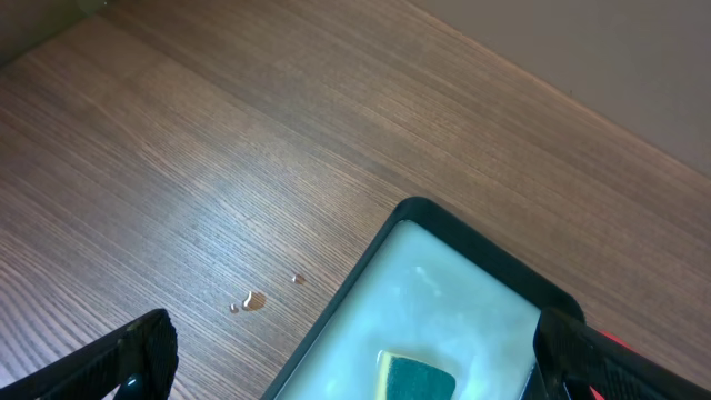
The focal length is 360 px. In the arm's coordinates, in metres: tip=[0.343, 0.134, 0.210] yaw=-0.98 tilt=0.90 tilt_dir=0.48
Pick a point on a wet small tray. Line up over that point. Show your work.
Wet small tray: at (438, 300)
Where the gripper would land: (317, 355)
Gap right in the image ≈ 0.106 m
Gap up in the image ≈ 0.047 m
Image right, in the arm's axes = (cos(yaw), sin(yaw)) = (cos(-0.98), sin(-0.98)) = (0.557, -0.830)
Image up, in the arm's axes = (-sin(yaw), cos(yaw)) = (0.830, 0.557)
Move = gap right * image right + gap up * image up = 0.106 * (0.557, -0.830) + 0.047 * (0.830, 0.557) = (0.098, -0.062) m
Goal = tip + move = (0.343, 0.134) + (0.098, -0.062) = (0.441, 0.072) m
Distance to move = sqrt(0.098^2 + (-0.062)^2) = 0.116 m
Lined up before the move (within 0.02 m)? 0.116 >= 0.02, so no
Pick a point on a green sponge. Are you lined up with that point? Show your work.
Green sponge: at (411, 381)
Where the gripper would land: (317, 355)
Gap right in the image ≈ 0.070 m
Gap up in the image ≈ -0.018 m
Image right, in the arm's axes = (cos(yaw), sin(yaw)) = (cos(-0.98), sin(-0.98)) = (0.557, -0.830)
Image up, in the arm's axes = (-sin(yaw), cos(yaw)) = (0.830, 0.557)
Move = gap right * image right + gap up * image up = 0.070 * (0.557, -0.830) + (-0.018) * (0.830, 0.557) = (0.024, -0.068) m
Goal = tip + move = (0.343, 0.134) + (0.024, -0.068) = (0.367, 0.066) m
Distance to move = sqrt(0.024^2 + (-0.068)^2) = 0.072 m
Lined up (within 0.02 m)? 0.072 >= 0.02, so no
